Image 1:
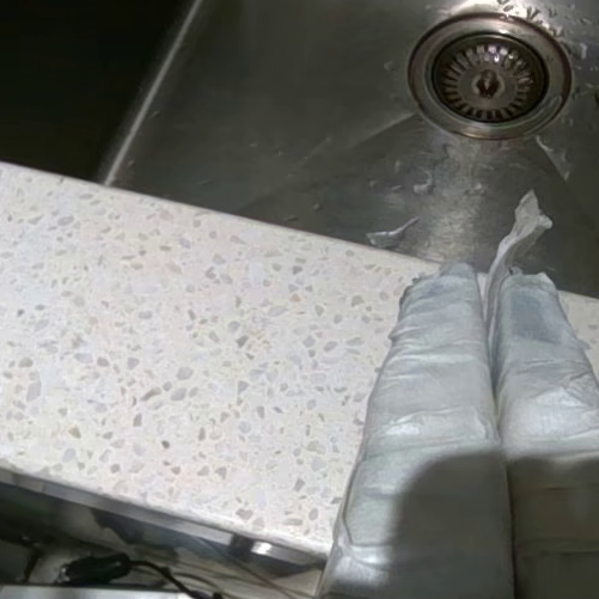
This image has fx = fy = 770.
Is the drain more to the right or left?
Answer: Right.
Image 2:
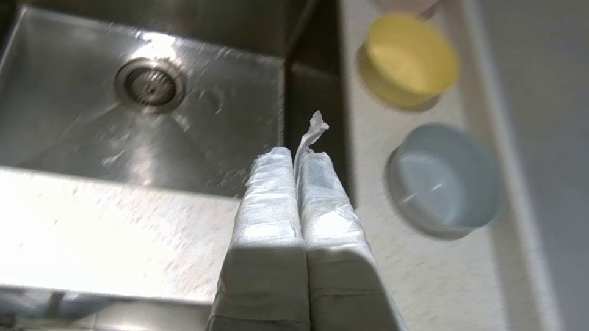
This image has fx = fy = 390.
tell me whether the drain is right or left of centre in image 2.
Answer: Left.
